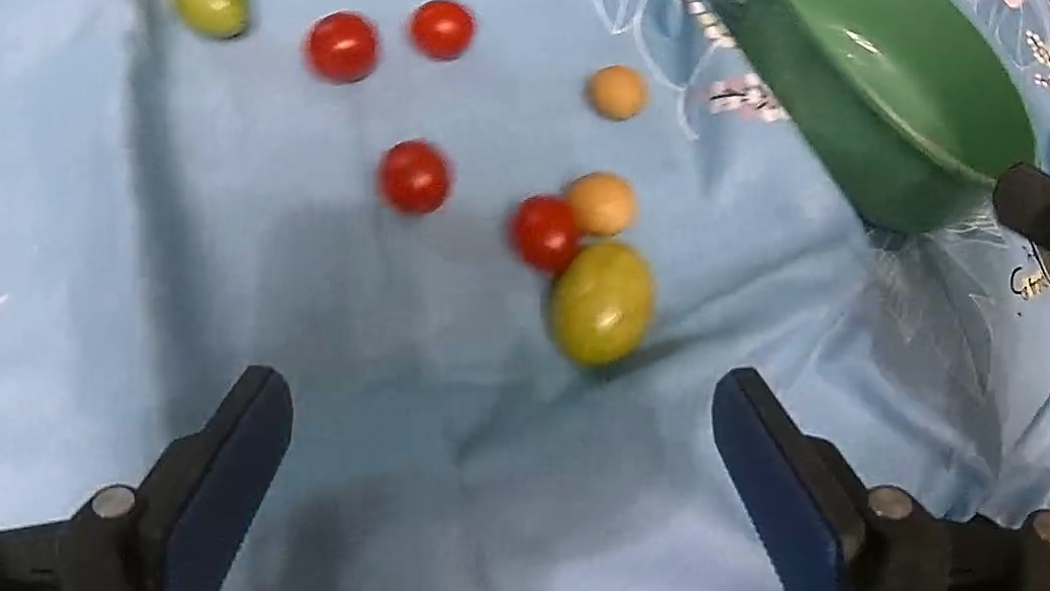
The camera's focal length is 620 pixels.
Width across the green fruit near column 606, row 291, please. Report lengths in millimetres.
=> 35 mm
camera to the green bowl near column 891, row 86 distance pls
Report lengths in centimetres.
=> 37.0 cm
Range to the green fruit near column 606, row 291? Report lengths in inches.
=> 8.0 in
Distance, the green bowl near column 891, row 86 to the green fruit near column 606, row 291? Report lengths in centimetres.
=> 31.2 cm
